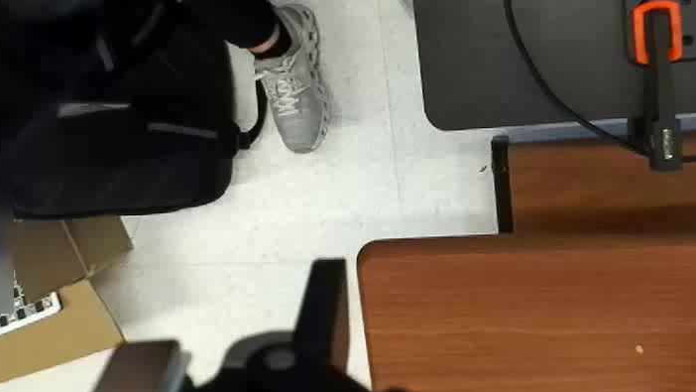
the point at x=122, y=235 to the point at x=398, y=116 dist (feet)	2.0
the point at x=125, y=161 distance to camera (feet)	4.0
estimated depth of the point at x=352, y=19 (feet)	4.2
lens-to-point at x=122, y=235 distance (feet)	4.9
distance camera to the point at x=136, y=137 (feet)	4.0
